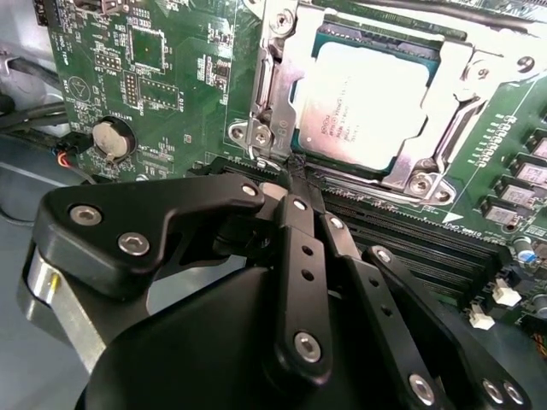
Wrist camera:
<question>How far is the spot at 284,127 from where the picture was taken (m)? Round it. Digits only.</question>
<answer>0.14</answer>
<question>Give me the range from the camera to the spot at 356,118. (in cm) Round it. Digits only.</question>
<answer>13</answer>
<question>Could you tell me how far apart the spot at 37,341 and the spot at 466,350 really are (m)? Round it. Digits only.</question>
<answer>0.15</answer>
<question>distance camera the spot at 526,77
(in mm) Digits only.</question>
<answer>111</answer>
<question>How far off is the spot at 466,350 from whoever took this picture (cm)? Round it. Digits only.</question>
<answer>8</answer>
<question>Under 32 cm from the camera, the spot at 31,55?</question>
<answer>Yes</answer>
